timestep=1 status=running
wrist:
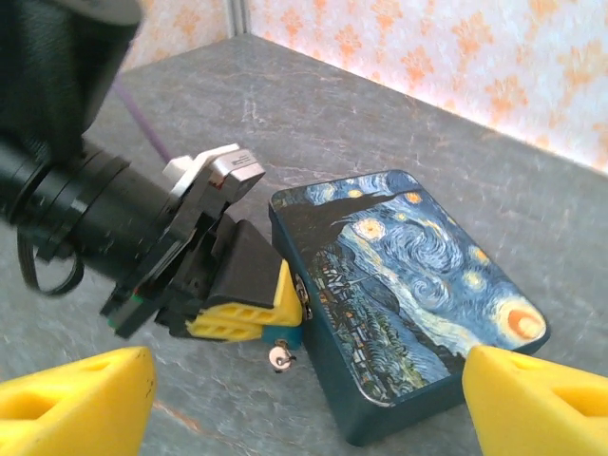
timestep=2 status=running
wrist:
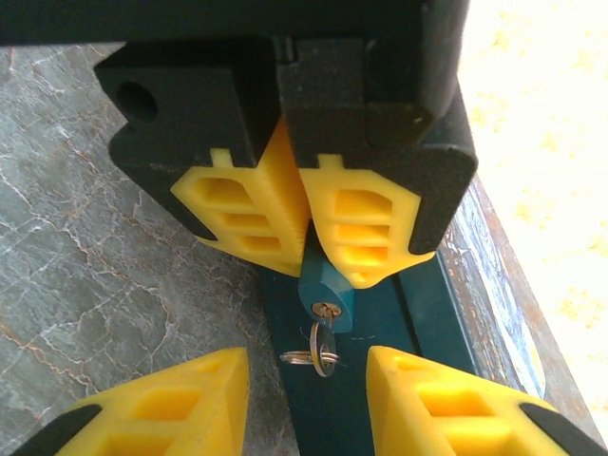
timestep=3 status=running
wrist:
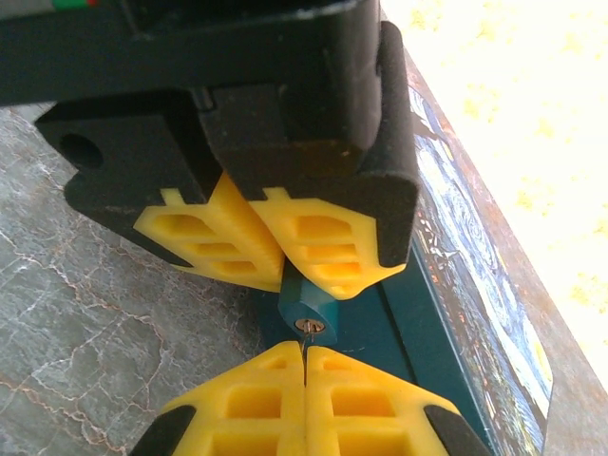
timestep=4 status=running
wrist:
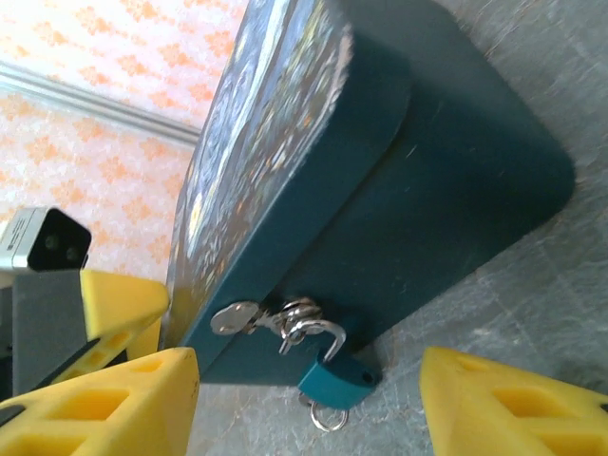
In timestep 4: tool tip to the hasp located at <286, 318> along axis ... 26 millimetres
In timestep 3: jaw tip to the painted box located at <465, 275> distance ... 82 millimetres
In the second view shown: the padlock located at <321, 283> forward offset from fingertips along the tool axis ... 6 millimetres
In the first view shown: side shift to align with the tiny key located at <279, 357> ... left: 17 millimetres
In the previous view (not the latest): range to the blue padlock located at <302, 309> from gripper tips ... 14 millimetres
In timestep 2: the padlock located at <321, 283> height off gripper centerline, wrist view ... up: 20 millimetres
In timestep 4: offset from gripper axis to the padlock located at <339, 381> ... right: 12 millimetres, down: 42 millimetres
